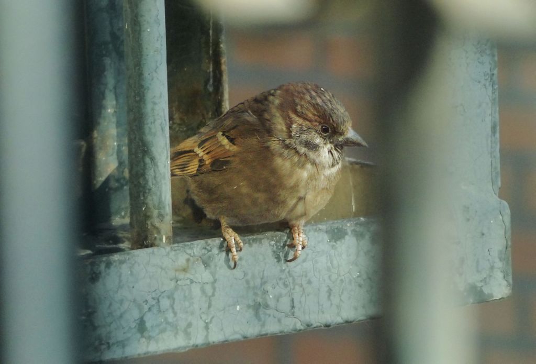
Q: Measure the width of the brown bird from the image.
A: 0.070 meters
